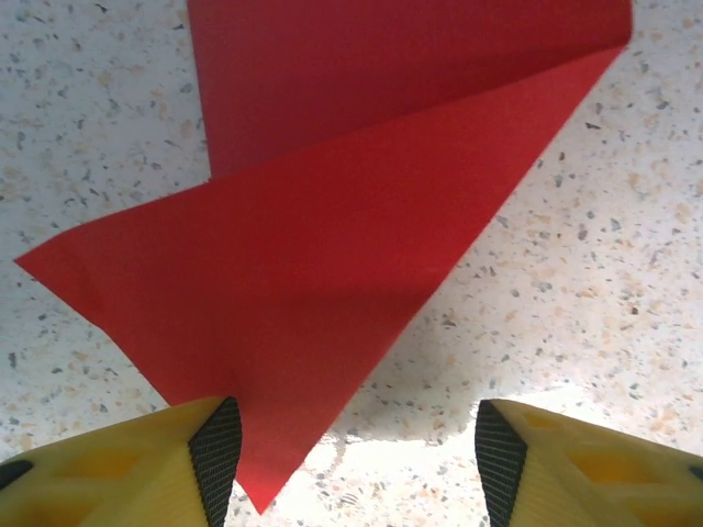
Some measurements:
Query: What depth does the camera see pixel (166, 24) at? A rough figure will do.
Result: Depth: 118 mm.
Query: Distance from camera to pixel (300, 126): does it exceed 300 mm? True or false?
Result: false
Query: Find the distance between the paper near (331, 220) and the camera. A rough figure will do.
Result: About 116 mm.
Query: If I'm looking through this camera, how far away is pixel (1, 163)? A rough figure will do.
Result: Looks like 119 mm.
Query: Depth reading at pixel (620, 329)? A rough figure will do.
Result: About 123 mm from the camera.
Query: Checking: how far is pixel (363, 282) from my camera right now? A rough figure will do.
Result: The depth is 116 mm.
Query: How far apart are pixel (620, 329) and the paper near (331, 220) in real space, point to point? A rough figure will do.
Result: I get 90 mm.
